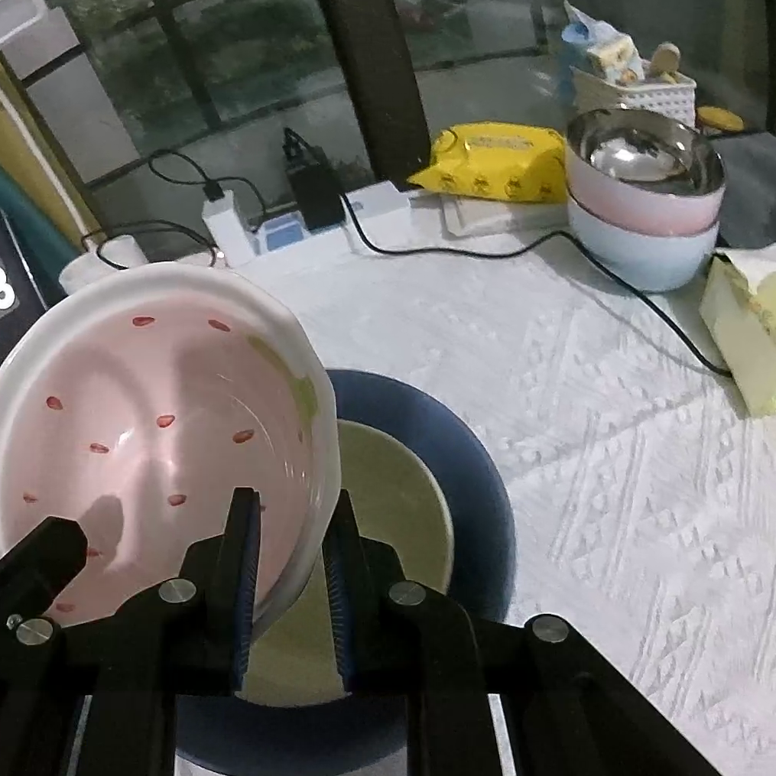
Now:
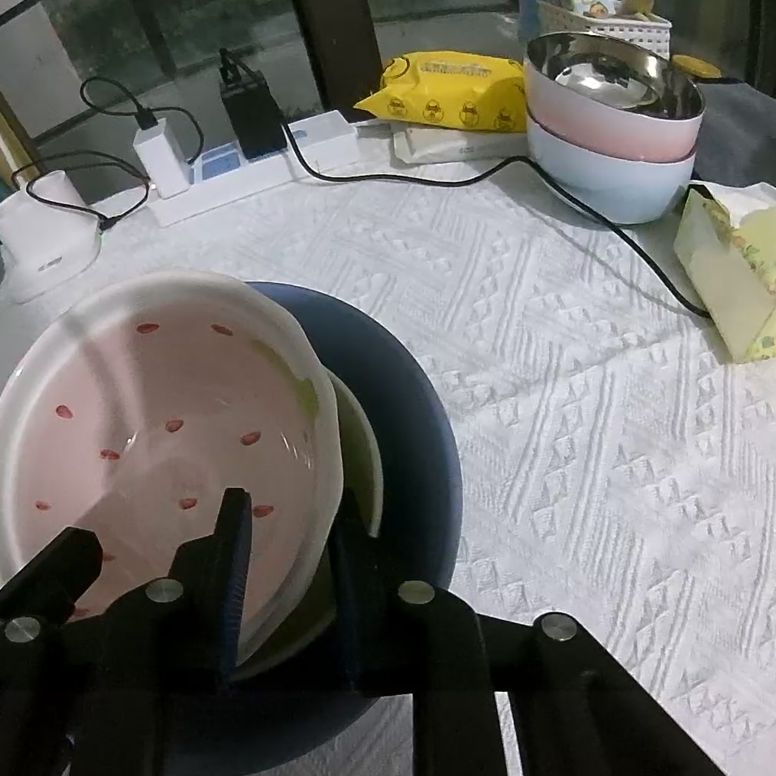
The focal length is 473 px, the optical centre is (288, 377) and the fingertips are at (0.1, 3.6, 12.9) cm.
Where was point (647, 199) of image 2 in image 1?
[675, 268]
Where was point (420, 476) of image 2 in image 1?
[477, 530]
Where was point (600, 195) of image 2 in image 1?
[633, 267]
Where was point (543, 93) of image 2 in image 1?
[581, 176]
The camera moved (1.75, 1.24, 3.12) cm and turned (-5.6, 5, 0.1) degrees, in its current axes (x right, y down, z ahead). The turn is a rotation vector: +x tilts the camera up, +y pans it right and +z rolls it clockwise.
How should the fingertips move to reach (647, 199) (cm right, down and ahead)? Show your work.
Same point in image 1: (675, 268)
Lens distortion: too large to triangulate
Depth by eye: about 19.7 cm
Right of the camera: about 20.5 cm
Down from the camera: about -10.2 cm
From the fingertips = (right, down, depth) - fingertips = (20.5, -10.2, 19.7) - (0.1, 3.6, 12.9) = (20.4, -13.8, 6.8) cm
If I closed now, would that point be between the fingertips? no
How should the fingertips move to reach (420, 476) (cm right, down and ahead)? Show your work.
Same point in image 1: (477, 530)
Lens distortion: too large to triangulate
Depth by eye: about 11.7 cm
Right of the camera: about 3.4 cm
Down from the camera: about 2.6 cm
From the fingertips = (right, down, depth) - fingertips = (3.4, 2.6, 11.7) - (0.1, 3.6, 12.9) = (3.3, -1.0, -1.2) cm
If I closed now, would that point be between the fingertips? maybe
